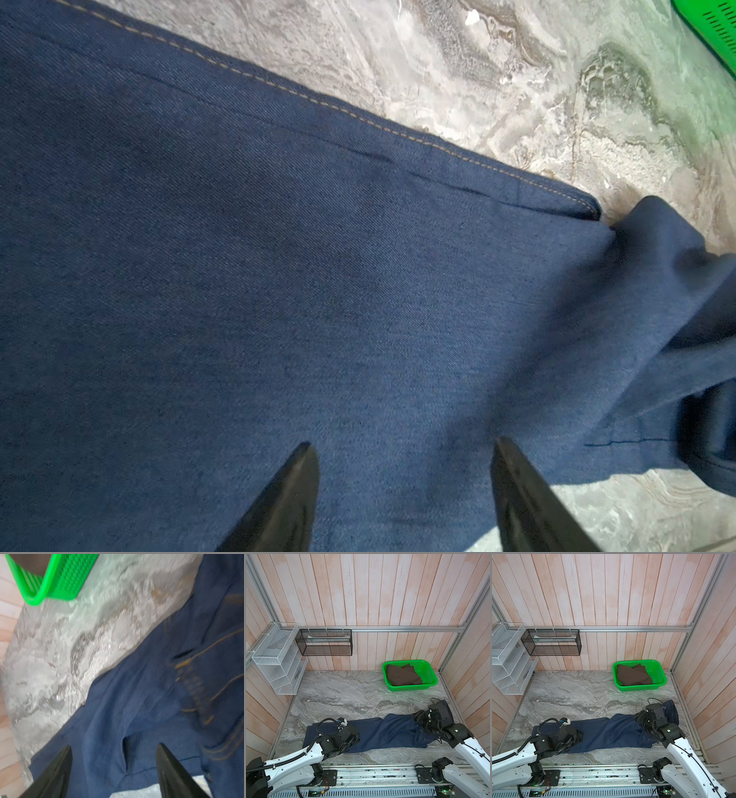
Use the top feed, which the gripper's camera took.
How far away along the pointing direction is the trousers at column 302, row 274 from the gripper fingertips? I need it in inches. around 2.5 in
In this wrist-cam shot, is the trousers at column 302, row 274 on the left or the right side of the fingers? left
